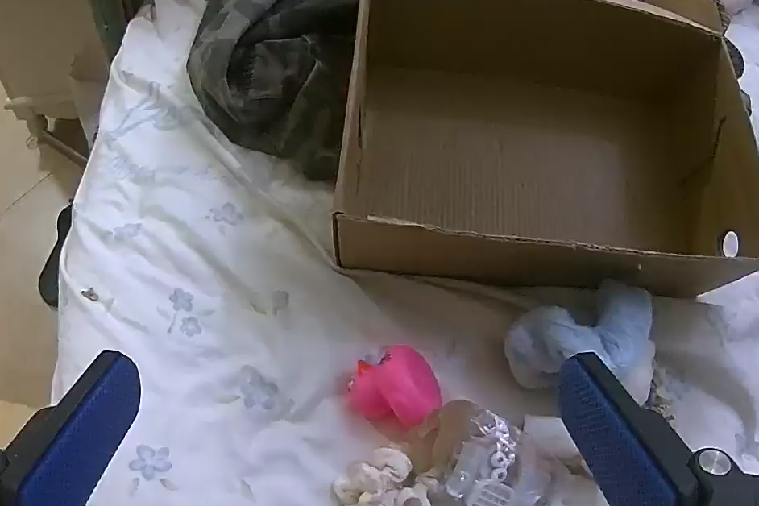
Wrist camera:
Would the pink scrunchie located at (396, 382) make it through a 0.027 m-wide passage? nope
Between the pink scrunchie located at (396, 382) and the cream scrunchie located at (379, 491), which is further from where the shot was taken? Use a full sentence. In terms of distance to the camera, between the cream scrunchie located at (379, 491) and the pink scrunchie located at (396, 382) the larger belongs to the pink scrunchie.
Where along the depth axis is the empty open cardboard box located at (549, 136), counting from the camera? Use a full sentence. The z-distance from the camera to the empty open cardboard box located at (549, 136) is 36.9 cm.
